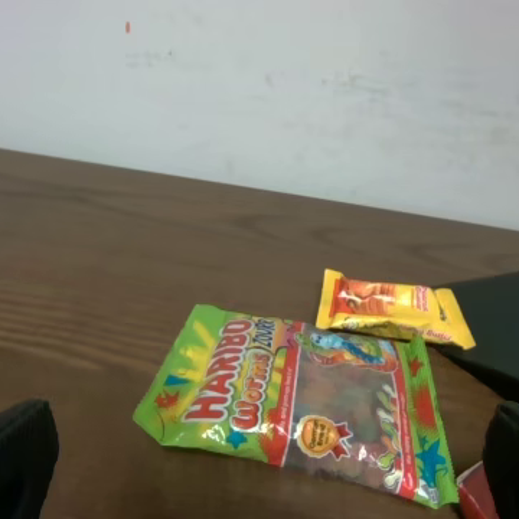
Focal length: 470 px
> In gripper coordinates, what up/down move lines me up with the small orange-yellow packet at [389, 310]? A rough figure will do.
0.13 m down
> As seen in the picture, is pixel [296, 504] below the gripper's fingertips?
yes
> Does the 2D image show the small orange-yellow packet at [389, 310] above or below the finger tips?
above
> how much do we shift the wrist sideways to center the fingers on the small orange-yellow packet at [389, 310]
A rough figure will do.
0.10 m right
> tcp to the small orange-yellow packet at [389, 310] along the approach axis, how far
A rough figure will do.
approximately 0.25 m
